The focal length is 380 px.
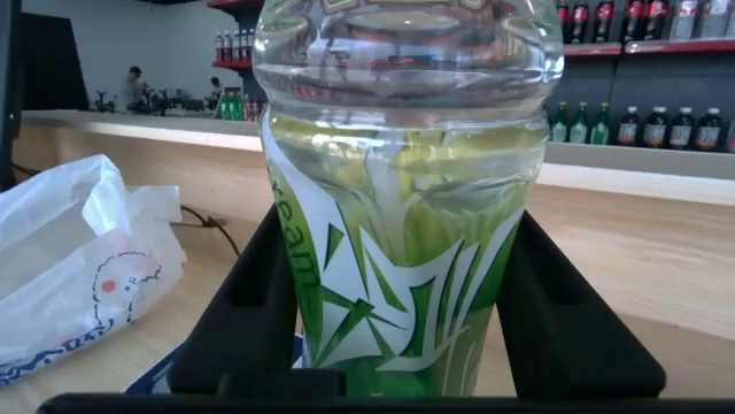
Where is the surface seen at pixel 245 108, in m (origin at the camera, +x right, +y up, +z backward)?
(-0.767, 0.622, -2.350)

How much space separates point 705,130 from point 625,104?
35.9 centimetres

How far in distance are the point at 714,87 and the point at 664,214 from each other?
1706mm

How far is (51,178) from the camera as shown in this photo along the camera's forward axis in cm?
44.8

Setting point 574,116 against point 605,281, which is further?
point 574,116

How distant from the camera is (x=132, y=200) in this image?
454 millimetres

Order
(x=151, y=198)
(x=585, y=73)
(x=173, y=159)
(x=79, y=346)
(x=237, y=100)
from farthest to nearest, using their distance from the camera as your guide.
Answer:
(x=237, y=100) → (x=585, y=73) → (x=173, y=159) → (x=151, y=198) → (x=79, y=346)

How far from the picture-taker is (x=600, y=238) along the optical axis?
41.2cm

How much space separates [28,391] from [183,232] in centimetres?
37.2

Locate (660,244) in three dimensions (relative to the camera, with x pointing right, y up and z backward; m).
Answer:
(0.303, -0.037, -0.386)

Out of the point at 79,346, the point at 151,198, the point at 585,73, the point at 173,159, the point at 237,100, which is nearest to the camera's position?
the point at 79,346

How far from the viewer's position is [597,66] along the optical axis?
1726mm

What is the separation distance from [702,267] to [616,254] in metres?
0.072

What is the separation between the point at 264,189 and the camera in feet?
2.125

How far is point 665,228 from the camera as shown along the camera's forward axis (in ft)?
1.245

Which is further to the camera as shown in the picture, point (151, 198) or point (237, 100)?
point (237, 100)

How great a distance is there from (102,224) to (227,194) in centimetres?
28.0

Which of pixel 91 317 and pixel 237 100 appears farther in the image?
pixel 237 100

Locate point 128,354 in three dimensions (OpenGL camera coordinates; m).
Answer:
(-0.211, -0.129, -0.328)

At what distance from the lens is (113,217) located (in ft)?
1.387

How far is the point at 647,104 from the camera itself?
1.677 m

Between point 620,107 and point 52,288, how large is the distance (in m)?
2.083

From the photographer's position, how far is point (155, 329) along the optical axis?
0.363m
